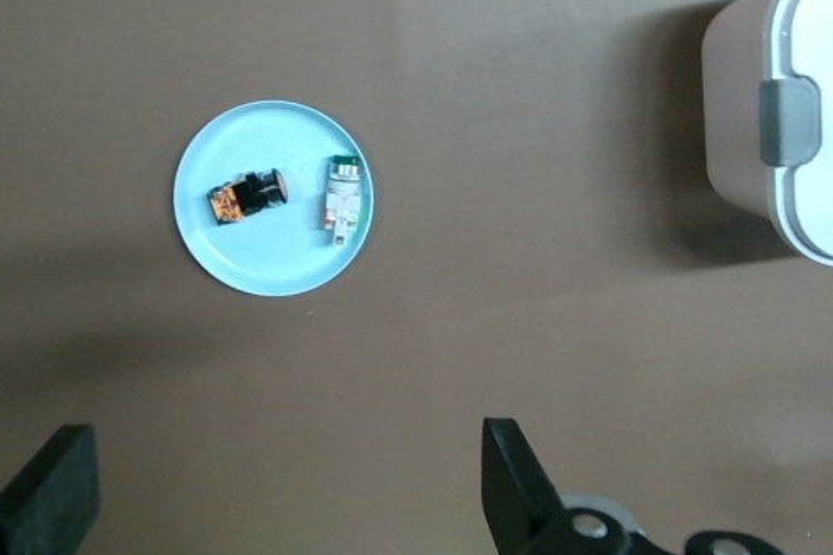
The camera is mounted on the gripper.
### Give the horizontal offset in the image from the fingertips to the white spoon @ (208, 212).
not in this picture

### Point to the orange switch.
(248, 195)

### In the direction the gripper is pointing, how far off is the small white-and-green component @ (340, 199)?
42.8 cm

